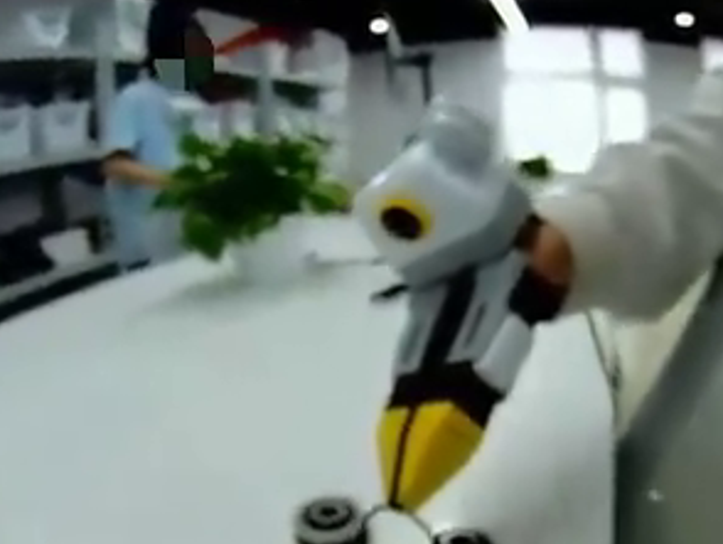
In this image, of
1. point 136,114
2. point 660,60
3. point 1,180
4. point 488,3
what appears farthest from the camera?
point 488,3

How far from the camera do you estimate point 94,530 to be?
28.3 centimetres

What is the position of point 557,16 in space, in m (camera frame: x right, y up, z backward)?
(1.876, 2.675, -4.559)

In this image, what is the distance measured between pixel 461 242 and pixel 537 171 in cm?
430.7

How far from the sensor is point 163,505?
0.310 meters

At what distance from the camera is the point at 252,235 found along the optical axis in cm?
91.1

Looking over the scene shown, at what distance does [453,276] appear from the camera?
0.913 ft

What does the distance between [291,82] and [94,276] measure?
2.151 m

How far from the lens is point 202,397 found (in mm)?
487

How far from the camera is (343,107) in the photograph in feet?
15.902

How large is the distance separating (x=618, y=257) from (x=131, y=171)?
5.634ft

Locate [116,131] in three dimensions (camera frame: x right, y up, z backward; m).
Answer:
(-0.858, 0.547, -1.699)

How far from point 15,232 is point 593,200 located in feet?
9.359

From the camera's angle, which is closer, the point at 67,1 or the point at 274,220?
the point at 274,220

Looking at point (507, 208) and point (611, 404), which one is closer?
point (507, 208)

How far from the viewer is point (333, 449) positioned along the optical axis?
0.374 m

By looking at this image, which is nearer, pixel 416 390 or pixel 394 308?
pixel 416 390

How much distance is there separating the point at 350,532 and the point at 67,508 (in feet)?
0.715

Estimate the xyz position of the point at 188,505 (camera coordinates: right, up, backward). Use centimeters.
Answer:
(-11.8, -15.1, -31.0)

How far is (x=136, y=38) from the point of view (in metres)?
2.605

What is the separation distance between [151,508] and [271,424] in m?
0.135

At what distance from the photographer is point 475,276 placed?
0.267m

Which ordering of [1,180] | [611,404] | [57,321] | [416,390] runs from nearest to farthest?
[416,390] → [611,404] → [57,321] → [1,180]
